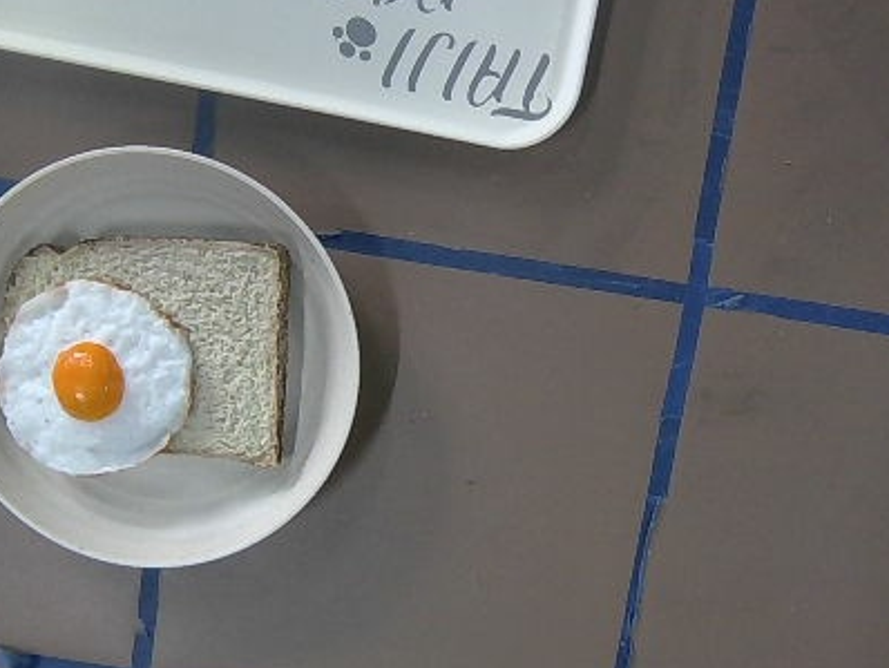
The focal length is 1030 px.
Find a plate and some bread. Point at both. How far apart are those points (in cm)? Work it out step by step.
Plate: at (173, 512), depth ≈ 51.3 cm
Bread: at (222, 289), depth ≈ 48.7 cm
Gap across the image ≈ 11.4 cm
Depth gap = 51.3 - 48.7 = 2.6 cm
Distance = √(gap across the image² + depth gap²) = √(11.4² + 2.6²) = 11.7 cm
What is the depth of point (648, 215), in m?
0.497
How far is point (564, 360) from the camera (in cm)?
50.7
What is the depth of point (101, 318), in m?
0.483
